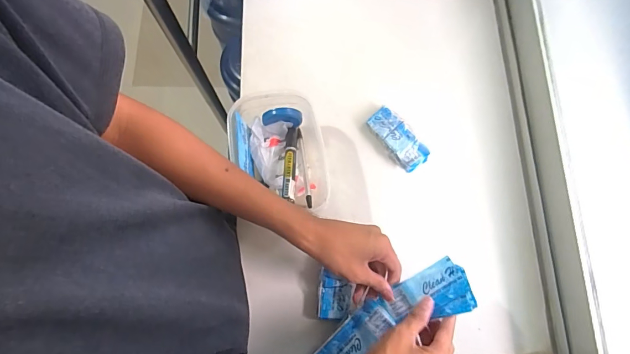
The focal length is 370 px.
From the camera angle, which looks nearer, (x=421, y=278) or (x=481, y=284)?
(x=421, y=278)

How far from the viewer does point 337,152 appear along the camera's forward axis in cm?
55.6

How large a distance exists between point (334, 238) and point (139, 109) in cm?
24.2

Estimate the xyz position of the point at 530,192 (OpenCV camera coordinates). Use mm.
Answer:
(304, 22, 524)

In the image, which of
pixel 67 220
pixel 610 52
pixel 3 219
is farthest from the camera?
pixel 610 52

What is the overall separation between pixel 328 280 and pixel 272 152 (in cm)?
19.1

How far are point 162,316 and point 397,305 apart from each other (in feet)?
0.907

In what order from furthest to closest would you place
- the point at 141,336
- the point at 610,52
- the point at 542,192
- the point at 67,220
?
1. the point at 542,192
2. the point at 610,52
3. the point at 141,336
4. the point at 67,220

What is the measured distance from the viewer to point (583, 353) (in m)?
0.486

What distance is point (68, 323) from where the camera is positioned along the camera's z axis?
0.209m

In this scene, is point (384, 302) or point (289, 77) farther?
point (289, 77)

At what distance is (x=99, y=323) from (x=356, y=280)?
0.265m

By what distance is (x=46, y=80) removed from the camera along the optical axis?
0.255m

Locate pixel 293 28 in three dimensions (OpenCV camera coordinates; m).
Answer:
(-0.034, -0.239, 0.604)

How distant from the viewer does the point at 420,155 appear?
0.534 m

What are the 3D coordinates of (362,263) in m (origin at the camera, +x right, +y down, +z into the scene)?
(0.054, 0.097, 0.420)

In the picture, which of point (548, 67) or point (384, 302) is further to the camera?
point (548, 67)

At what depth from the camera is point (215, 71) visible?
132.2 centimetres

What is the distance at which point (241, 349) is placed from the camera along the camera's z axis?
393 millimetres

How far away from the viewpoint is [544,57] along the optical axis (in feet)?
1.716

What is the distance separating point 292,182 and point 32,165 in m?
0.301

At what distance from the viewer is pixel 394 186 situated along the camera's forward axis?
1.774ft

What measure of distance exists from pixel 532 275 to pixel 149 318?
0.477 metres
